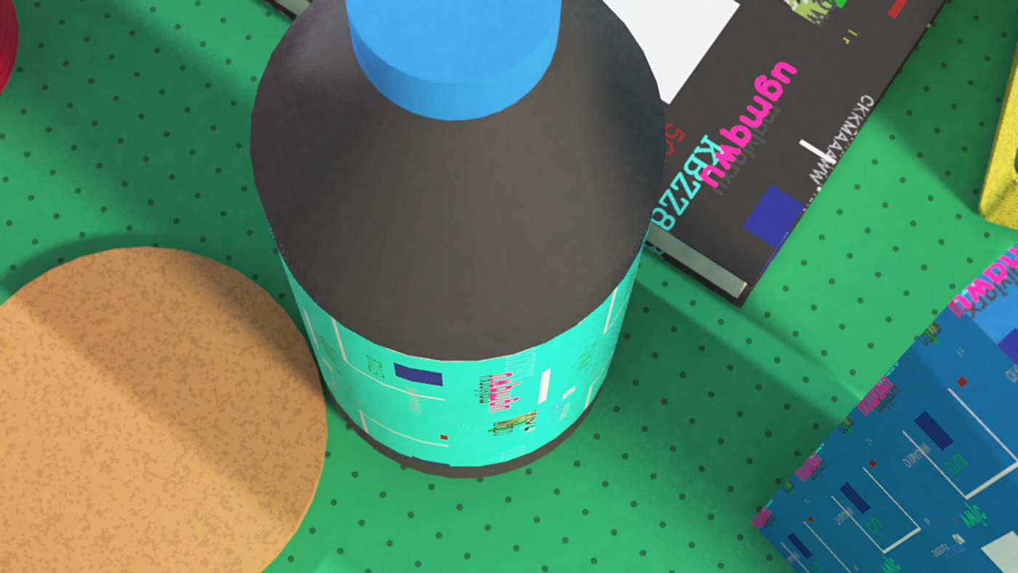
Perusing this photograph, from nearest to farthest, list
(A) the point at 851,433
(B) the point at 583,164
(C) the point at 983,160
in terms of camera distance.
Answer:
(B) the point at 583,164 < (A) the point at 851,433 < (C) the point at 983,160

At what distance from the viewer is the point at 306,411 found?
398 mm

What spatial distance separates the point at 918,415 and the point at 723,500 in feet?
0.45

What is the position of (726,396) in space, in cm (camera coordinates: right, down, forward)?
(5.1, 2.6, 40.5)

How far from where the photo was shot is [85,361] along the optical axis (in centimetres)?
40.1

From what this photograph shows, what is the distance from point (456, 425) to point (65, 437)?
0.345 feet

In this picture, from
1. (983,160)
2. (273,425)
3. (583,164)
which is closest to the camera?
(583,164)

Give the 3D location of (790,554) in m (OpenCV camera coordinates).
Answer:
(0.063, 0.060, 0.386)

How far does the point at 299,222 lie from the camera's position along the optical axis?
0.28 m

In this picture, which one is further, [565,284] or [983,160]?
[983,160]

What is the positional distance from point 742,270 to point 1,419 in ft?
0.57

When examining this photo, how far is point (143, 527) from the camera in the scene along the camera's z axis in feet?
1.28

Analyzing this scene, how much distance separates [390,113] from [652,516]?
17.0cm

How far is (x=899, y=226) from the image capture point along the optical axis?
1.371 ft

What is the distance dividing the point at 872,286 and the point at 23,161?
20.7 centimetres

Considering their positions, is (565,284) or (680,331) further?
(680,331)

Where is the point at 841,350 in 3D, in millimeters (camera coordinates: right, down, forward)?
(79, 15, 409)

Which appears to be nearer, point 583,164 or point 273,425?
point 583,164

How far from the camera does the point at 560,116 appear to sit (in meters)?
0.26

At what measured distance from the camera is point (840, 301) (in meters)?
0.41

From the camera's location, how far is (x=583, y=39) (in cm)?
26.9

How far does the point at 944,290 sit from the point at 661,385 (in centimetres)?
7.2

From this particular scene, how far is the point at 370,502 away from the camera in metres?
0.40
